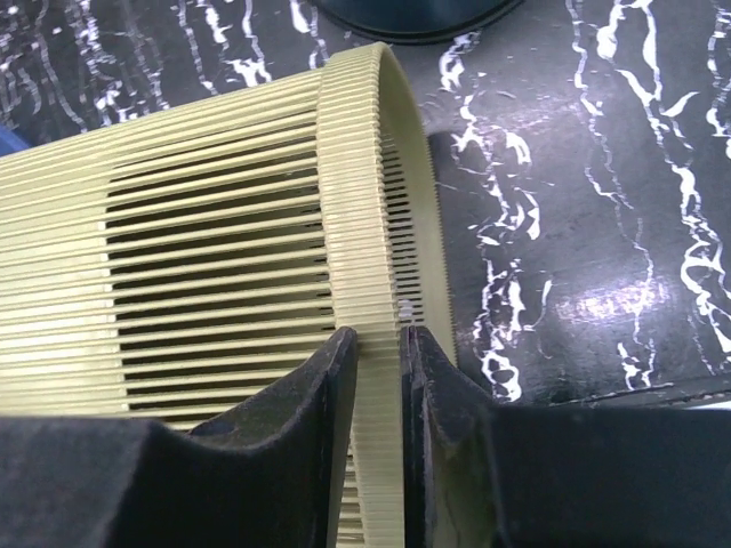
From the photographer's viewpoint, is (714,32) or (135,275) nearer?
(135,275)

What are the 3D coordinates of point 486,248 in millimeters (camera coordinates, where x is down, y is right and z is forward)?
(-19, 91, 366)

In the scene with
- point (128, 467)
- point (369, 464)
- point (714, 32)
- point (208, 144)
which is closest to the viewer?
point (128, 467)

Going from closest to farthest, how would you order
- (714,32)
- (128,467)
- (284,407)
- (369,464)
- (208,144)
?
1. (128,467)
2. (284,407)
3. (369,464)
4. (208,144)
5. (714,32)

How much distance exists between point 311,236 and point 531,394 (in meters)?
0.280

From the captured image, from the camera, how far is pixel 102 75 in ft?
1.453

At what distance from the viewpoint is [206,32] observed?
0.409 metres

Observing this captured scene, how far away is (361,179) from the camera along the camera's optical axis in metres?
0.148

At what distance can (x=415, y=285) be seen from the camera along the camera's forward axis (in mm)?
285

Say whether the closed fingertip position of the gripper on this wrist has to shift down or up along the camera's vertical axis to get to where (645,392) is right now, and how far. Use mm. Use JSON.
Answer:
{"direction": "down", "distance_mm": 68}

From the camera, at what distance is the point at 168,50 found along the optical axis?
0.421 metres

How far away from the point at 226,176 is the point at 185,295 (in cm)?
4.3

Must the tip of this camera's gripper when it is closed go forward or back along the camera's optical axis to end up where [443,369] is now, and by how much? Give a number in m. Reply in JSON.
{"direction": "back", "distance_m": 0.045}

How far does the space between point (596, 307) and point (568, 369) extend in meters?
0.051

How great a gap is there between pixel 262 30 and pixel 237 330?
0.312 m

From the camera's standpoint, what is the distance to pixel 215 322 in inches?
6.78

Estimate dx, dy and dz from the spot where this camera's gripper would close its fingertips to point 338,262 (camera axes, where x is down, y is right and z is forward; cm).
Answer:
(-2.2, -1.1, 0.1)

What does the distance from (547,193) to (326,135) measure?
0.789 ft

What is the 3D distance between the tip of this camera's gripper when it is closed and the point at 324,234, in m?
0.034

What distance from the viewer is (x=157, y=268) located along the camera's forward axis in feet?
0.578

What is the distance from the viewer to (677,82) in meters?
0.313

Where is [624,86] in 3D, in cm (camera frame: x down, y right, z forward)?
(-12.8, 17.6, 32.3)

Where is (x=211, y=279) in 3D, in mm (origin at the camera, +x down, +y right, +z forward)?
(2, -51, 171)

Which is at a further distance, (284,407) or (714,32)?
(714,32)

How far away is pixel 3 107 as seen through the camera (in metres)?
0.478

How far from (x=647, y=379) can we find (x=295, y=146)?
1.037 feet

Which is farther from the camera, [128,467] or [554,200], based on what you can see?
[554,200]
